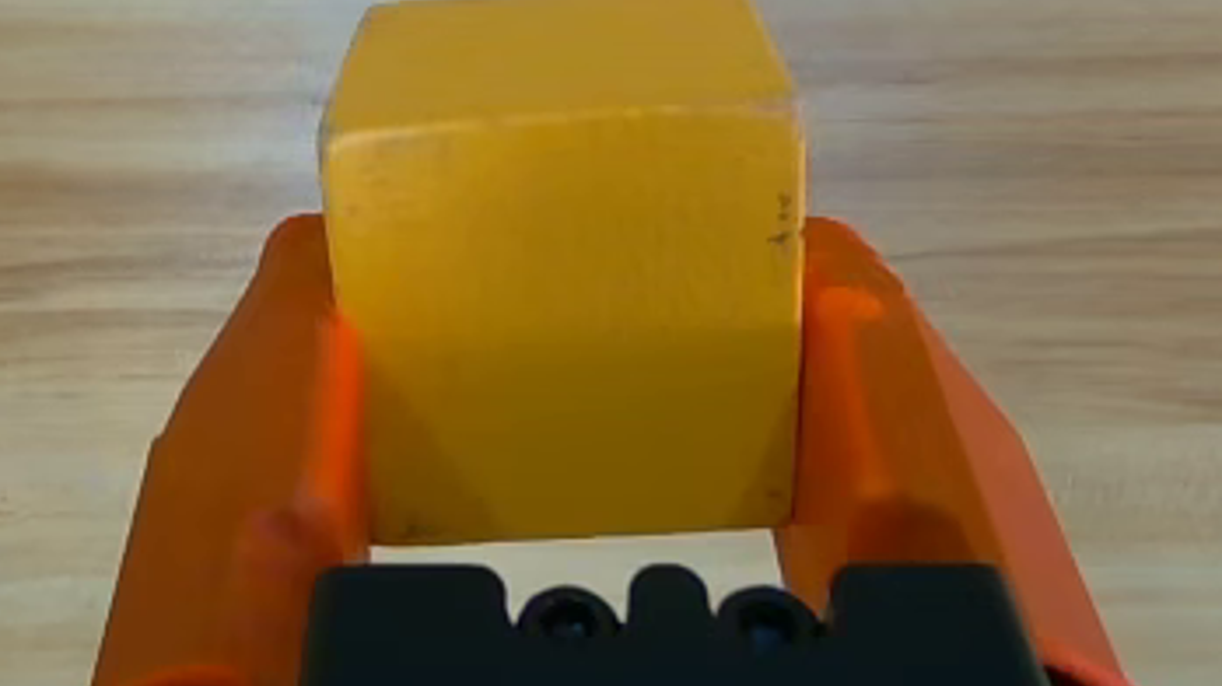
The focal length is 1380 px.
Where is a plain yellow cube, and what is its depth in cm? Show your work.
Location: (561, 169)
Edge pixels: (334, 275), (800, 253)
Span in pixels = sqrt((800 - 334)^2 + (275 - 253)^2) = 467 px
Actual span ≈ 4.0 cm
Depth = focal length * actual span / span in pixels = 1380 * 4.0 / 467 = 11.8 cm
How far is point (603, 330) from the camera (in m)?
0.119
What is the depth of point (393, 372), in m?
0.121
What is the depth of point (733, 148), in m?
0.112
